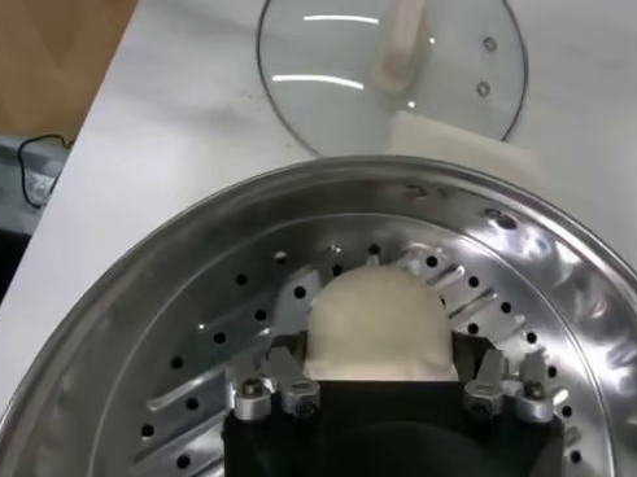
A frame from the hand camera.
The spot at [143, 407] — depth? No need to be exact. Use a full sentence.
The range from the camera to the spot at [143, 407] is 23 cm.
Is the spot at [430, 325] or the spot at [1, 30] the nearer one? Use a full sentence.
Between the spot at [430, 325] and the spot at [1, 30], the lens is nearest to the spot at [430, 325].
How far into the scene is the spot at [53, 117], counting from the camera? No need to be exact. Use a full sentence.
Judging by eye, the spot at [53, 117] is 121 cm from the camera.
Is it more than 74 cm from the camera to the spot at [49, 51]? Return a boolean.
true
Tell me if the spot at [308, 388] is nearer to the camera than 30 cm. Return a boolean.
true
